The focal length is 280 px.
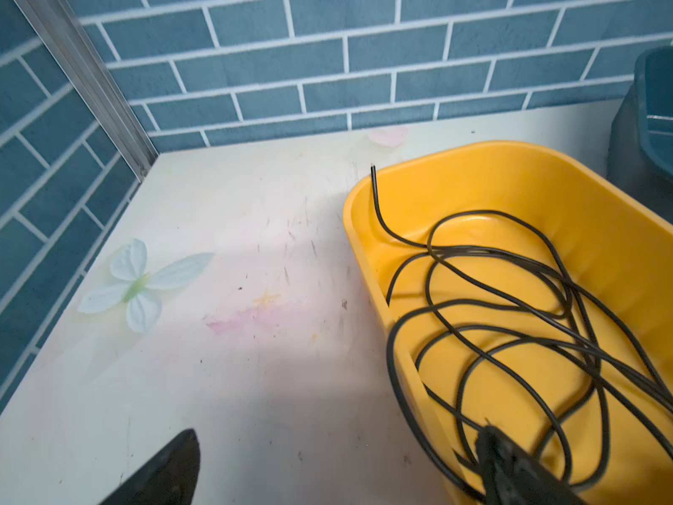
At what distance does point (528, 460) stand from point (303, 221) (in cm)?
24.8

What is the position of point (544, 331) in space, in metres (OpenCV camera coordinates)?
(0.141, 0.051, 0.188)

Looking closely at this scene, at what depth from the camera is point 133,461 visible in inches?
6.53

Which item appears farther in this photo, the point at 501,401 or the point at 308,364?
the point at 308,364

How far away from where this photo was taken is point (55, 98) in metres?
0.337

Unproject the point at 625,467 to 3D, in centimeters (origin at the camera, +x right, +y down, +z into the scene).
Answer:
(14.9, 10.3, 13.8)

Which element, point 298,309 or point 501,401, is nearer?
point 501,401

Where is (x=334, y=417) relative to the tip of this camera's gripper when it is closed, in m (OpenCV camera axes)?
(-0.001, 0.039, 0.080)

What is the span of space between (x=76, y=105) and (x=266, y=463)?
44.5 cm

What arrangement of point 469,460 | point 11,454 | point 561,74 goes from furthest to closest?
point 561,74 → point 11,454 → point 469,460

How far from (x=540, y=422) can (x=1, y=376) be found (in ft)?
1.396

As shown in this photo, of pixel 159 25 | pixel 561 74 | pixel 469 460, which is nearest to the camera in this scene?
pixel 469 460

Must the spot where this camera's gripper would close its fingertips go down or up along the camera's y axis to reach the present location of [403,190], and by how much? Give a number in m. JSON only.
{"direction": "up", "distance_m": 0.102}

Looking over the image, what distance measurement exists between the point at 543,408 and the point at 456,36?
0.386 m

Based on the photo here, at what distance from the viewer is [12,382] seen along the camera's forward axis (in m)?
0.252

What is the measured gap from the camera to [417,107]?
1.376 ft

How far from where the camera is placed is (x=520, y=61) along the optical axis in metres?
0.382

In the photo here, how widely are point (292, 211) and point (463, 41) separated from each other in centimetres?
29.1

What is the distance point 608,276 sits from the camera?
7.24 inches

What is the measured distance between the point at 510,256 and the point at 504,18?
29.1 centimetres

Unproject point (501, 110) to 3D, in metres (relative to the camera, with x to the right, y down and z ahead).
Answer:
(0.236, -0.188, 0.422)

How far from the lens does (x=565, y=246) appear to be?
0.209 meters

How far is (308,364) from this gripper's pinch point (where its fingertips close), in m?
0.107

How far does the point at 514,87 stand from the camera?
15.89 inches

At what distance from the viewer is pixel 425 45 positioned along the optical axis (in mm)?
369

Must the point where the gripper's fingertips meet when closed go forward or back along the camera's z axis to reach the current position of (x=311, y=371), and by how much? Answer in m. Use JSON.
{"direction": "forward", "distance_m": 0.101}

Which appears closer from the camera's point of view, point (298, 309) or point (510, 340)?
point (510, 340)
